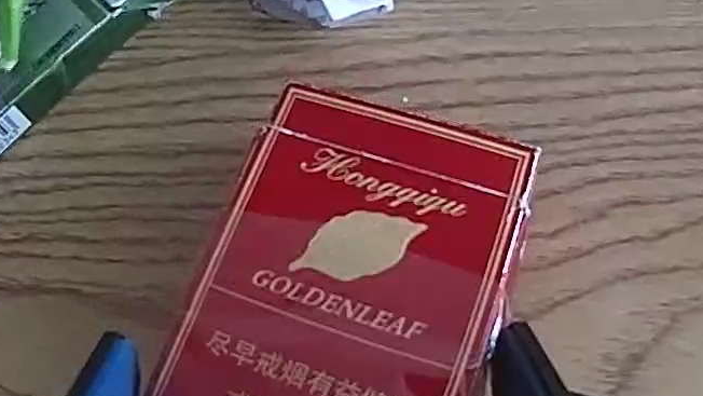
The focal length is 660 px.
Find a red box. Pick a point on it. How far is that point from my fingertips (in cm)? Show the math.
Where the fingertips would meet: at (322, 361), depth ≈ 12.9 cm
Red box: at (315, 384), depth ≈ 10.8 cm
Ahead = object depth - fingertip depth = 10.8 - 12.9 = -2.1 cm
Right of the fingertips ≈ -0.1 cm
Down from the fingertips ≈ -0.2 cm
Total distance = sqrt(ahead^2 + right^2 + down^2) = sqrt((-2.1)^2 + (-0.1)^2 + (-0.2)^2) = 2.1 cm
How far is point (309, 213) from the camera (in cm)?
12.2
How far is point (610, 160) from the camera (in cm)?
14.7
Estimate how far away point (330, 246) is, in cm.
11.9
